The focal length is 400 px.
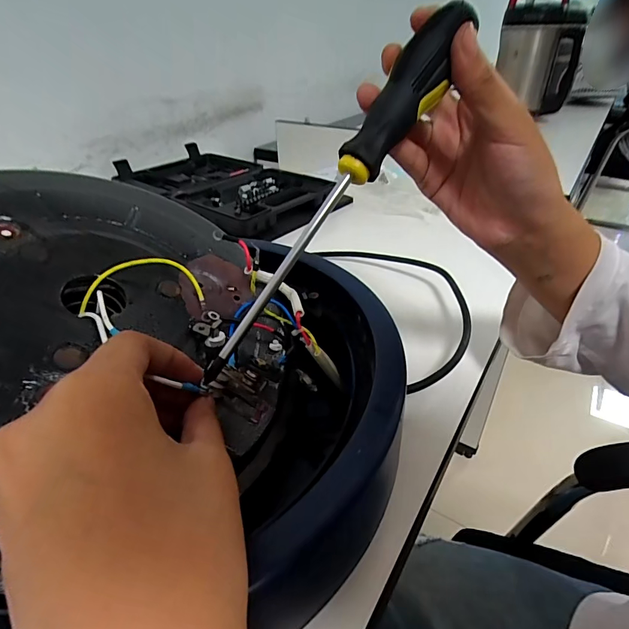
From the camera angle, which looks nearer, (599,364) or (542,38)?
(599,364)

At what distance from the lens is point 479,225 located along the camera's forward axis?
24.2 cm

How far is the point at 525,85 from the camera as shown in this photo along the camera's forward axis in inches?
41.50

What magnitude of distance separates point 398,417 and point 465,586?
0.31 meters

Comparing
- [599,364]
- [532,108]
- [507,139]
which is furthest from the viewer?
[532,108]

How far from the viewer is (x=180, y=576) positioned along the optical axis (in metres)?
0.10

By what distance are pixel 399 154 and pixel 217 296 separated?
5.64 inches

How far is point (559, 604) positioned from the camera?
1.147 ft

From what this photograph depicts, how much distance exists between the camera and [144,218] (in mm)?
286

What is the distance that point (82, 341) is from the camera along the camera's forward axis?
0.683 feet

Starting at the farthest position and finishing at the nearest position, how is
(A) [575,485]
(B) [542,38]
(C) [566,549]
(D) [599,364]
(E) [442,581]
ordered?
1. (B) [542,38]
2. (C) [566,549]
3. (A) [575,485]
4. (E) [442,581]
5. (D) [599,364]

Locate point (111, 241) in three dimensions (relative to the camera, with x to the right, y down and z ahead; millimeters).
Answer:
(-128, -46, 260)

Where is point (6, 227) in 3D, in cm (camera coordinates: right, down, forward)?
(-17.3, -4.9, 23.3)

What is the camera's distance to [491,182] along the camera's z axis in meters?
0.22

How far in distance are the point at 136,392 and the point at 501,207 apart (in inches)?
8.31

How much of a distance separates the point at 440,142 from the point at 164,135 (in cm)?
71.0

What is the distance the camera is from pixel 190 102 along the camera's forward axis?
0.82 meters

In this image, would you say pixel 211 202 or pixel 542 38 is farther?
pixel 542 38

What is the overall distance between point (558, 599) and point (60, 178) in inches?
21.23

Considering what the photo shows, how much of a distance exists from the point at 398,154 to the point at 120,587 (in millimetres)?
224

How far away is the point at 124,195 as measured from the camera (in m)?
0.29

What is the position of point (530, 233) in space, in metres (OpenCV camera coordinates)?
(0.128, -0.048, 0.232)

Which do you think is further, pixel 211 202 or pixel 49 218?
pixel 211 202
